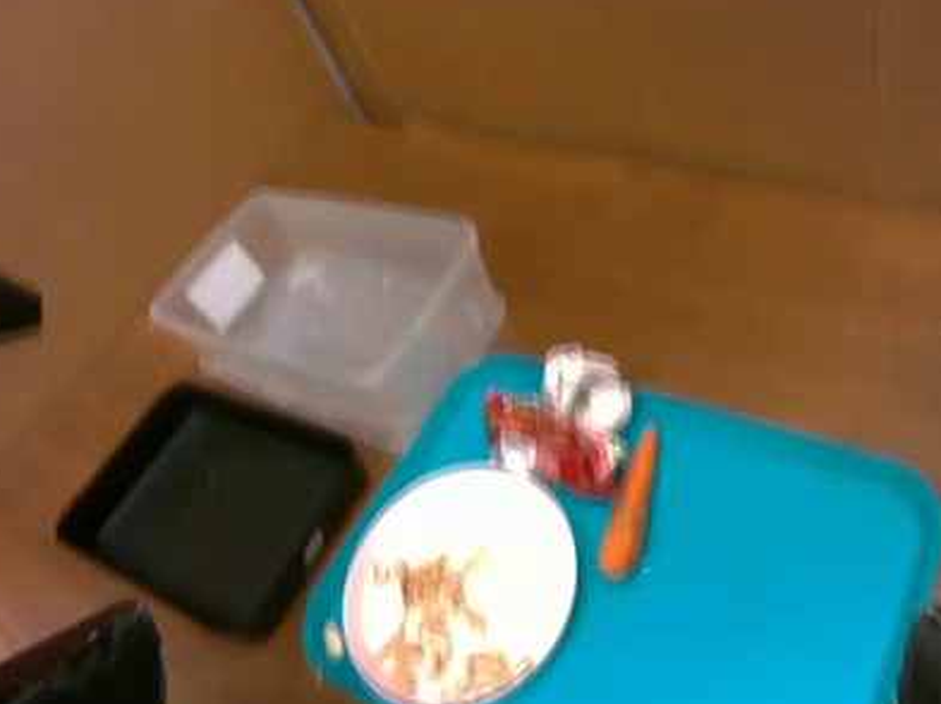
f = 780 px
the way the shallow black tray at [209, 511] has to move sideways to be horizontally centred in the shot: right.
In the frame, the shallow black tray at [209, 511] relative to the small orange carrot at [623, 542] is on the left.
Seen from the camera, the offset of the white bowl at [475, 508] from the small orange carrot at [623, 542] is 11.0 centimetres to the left, 1.0 centimetres up and 7.4 centimetres forward.
